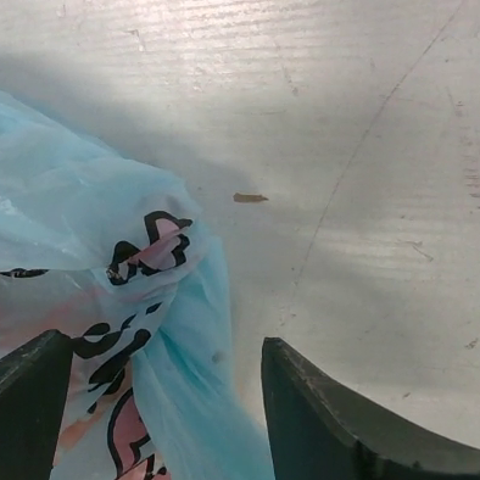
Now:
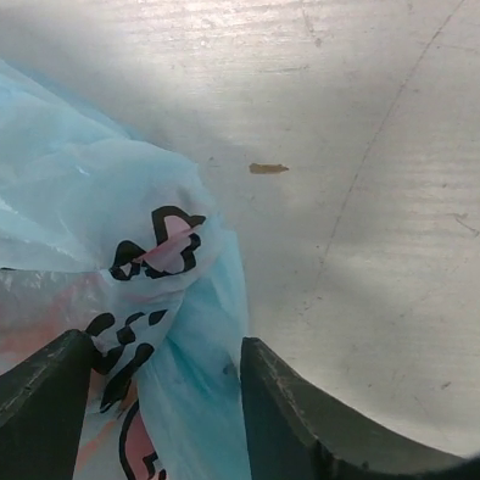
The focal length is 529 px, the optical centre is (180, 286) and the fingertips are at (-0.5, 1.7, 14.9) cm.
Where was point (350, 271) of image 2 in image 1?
[321, 291]
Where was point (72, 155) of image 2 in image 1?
[73, 169]
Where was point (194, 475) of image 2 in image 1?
[190, 463]
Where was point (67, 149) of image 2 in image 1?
[69, 165]
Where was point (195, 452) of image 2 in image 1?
[191, 439]
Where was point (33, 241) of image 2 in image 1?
[41, 243]
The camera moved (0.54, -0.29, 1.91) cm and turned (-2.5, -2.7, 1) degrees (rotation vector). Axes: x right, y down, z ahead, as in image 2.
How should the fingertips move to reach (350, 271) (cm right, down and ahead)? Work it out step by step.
Same point in image 1: (321, 291)
Lens distortion: small
With the camera's turn undone = (321, 291) rotated by (2.5, 2.7, -1) degrees = (348, 265)
Parallax in y = 265 - 271 = -6 px, too small to triangulate
Estimated depth ≈ 18.3 cm
Right of the camera = (x - centre x) * depth / focal length = (350 - 180) * 18.3 / 529 = 5.9 cm
Down from the camera = (y - centre y) * depth / focal length = (271 - 286) * 18.3 / 529 = -0.5 cm
From the fingertips = (right, down, depth) - fingertips = (5.9, -0.5, 18.3) - (-0.5, 1.7, 14.9) = (6.4, -2.2, 3.4) cm
Between the fingers? no
